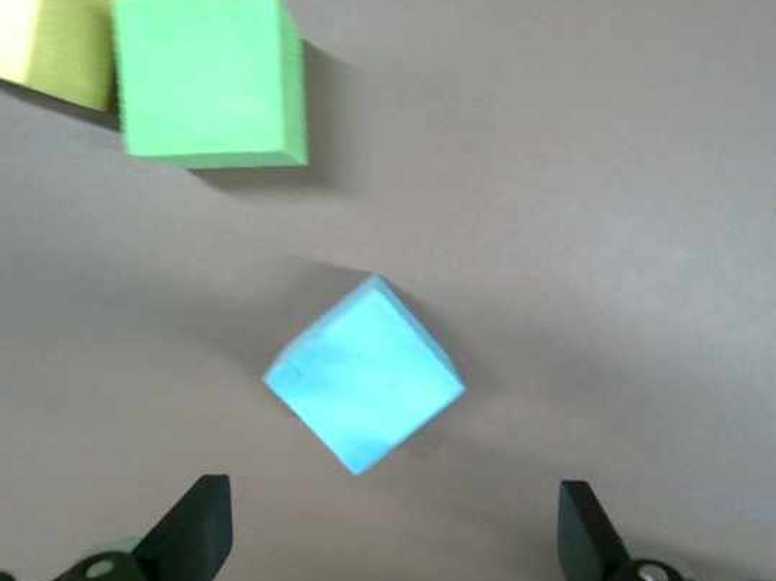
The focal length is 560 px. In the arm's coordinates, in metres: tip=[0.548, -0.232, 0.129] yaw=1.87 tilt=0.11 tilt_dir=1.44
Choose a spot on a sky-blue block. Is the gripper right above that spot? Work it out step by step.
Sky-blue block: pixel (363, 377)
Spot straight below the gripper: (389, 419)
Gap right in the image ~ -0.011 m
Gap up in the image ~ 0.019 m
Image right, in the arm's axes = (cos(yaw), sin(yaw)) = (cos(1.87), sin(1.87)) = (-0.295, 0.956)
Image up, in the arm's axes = (-sin(yaw), cos(yaw)) = (-0.956, -0.295)
Move = gap right * image right + gap up * image up = -0.011 * (-0.295, 0.956) + 0.019 * (-0.956, -0.295) = (-0.015, -0.016) m
Target = tip + move = (0.548, -0.232) + (-0.015, -0.016) = (0.533, -0.248) m
Length of the move = sqrt((-0.015)**2 + (-0.016)**2) = 0.022 m
Lined up (within 0.02 m)? 0.022 >= 0.02, so no
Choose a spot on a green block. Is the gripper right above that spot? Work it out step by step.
Green block: pixel (210, 61)
Spot straight below the gripper: (389, 419)
Gap right in the image ~ -0.064 m
Gap up in the image ~ 0.145 m
Image right, in the arm's axes = (cos(yaw), sin(yaw)) = (cos(1.87), sin(1.87)) = (-0.295, 0.956)
Image up, in the arm's axes = (-sin(yaw), cos(yaw)) = (-0.956, -0.295)
Move = gap right * image right + gap up * image up = -0.064 * (-0.295, 0.956) + 0.145 * (-0.956, -0.295) = (-0.120, -0.104) m
Target = tip + move = (0.548, -0.232) + (-0.120, -0.104) = (0.428, -0.336) m
Length of the move = sqrt((-0.120)**2 + (-0.104)**2) = 0.159 m
Lined up (within 0.02 m)? 0.159 >= 0.02, so no
